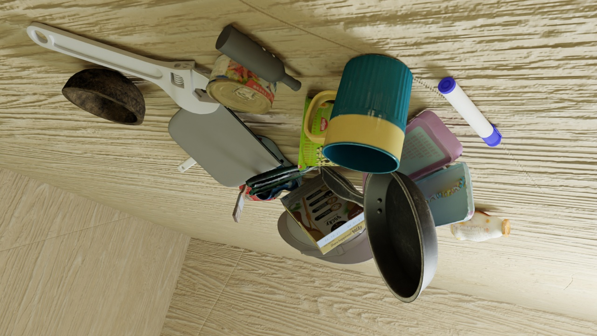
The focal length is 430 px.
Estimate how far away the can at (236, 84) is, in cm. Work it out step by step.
Edges: (211, 72), (271, 106)
Real size: about 8.9 cm
Size in pixels = sqrt((271 - 211)^2 + (106 - 72)^2) = 69 px
Distance = focal length * real size / size in pixels = 430 * 8.9 / 69 = 55.5 cm
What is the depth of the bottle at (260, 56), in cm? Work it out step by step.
Edges: (219, 34), (299, 89)
Real size: about 11.2 cm
Size in pixels = sqrt((299 - 219)^2 + (89 - 34)^2) = 97 px
Distance = focal length * real size / size in pixels = 430 * 11.2 / 97 = 49.6 cm
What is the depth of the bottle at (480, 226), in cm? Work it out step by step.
Edges: (450, 226), (510, 226)
Real size: about 12.1 cm
Size in pixels = 510 - 450 = 60 px
Distance = focal length * real size / size in pixels = 430 * 12.1 / 60 = 86.7 cm
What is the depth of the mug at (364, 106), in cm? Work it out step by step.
Edges: (367, 53), (367, 172)
Real size: about 13.2 cm
Size in pixels = 172 - 53 = 119 px
Distance = focal length * real size / size in pixels = 430 * 13.2 / 119 = 47.7 cm
